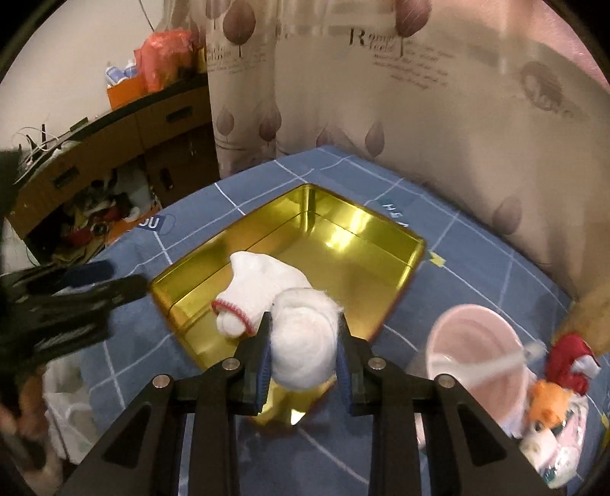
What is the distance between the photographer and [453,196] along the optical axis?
0.344 metres

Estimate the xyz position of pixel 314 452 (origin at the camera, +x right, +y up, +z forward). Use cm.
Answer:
(0.8, -14.8, 13.5)

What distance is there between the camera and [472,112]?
23.7cm

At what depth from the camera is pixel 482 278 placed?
0.828ft

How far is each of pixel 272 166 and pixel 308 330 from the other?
37.9 cm

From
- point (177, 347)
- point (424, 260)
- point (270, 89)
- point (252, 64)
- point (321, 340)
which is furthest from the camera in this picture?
point (270, 89)

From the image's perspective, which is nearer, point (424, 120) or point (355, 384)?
point (355, 384)

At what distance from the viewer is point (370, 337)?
0.159 meters

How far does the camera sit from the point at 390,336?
0.207 m

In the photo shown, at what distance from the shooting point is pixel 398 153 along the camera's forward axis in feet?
1.270

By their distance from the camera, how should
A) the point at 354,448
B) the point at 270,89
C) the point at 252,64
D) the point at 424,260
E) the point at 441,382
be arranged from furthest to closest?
the point at 270,89 → the point at 252,64 → the point at 424,260 → the point at 354,448 → the point at 441,382

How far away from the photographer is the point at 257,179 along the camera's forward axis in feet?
1.251

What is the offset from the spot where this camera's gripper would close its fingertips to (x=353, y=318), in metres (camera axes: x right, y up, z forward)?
(0.048, -0.021, 0.094)

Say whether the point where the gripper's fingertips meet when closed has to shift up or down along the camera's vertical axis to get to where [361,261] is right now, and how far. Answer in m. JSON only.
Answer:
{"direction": "up", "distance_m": 0.034}

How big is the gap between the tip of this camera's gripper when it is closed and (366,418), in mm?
109

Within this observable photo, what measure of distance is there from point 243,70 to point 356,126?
0.336m

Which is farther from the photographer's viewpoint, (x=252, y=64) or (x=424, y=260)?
(x=252, y=64)

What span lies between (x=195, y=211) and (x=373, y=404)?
0.347 m

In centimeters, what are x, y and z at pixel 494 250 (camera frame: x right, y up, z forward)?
(30.6, 1.5, 28.6)

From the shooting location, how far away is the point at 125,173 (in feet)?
2.329

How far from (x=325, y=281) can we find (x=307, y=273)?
2.1 centimetres

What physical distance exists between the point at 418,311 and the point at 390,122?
1.117ft

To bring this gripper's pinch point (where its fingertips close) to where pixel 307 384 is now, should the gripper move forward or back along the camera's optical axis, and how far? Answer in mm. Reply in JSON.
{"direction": "back", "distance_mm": 36}

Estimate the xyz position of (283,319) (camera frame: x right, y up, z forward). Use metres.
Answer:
(-0.009, -0.027, 0.103)

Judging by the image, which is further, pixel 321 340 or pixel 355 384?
pixel 321 340

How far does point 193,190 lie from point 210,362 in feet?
2.640

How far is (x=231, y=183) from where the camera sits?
1.209 feet
